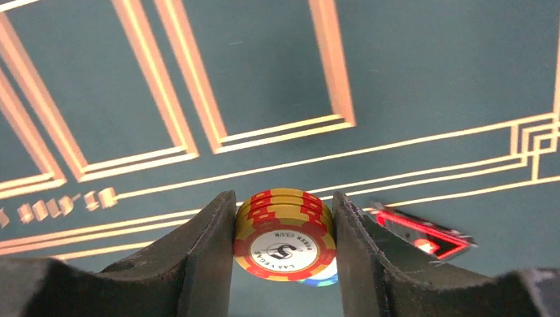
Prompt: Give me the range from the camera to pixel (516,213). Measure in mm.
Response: about 206 mm

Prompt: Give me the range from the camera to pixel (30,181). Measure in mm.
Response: about 228 mm

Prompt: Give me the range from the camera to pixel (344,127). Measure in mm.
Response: about 191 mm

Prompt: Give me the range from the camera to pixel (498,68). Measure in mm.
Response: about 169 mm

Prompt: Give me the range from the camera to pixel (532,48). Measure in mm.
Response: about 163 mm

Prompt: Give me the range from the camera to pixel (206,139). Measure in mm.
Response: about 202 mm

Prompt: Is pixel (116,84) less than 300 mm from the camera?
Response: yes

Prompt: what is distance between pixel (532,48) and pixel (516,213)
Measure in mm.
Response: about 98 mm

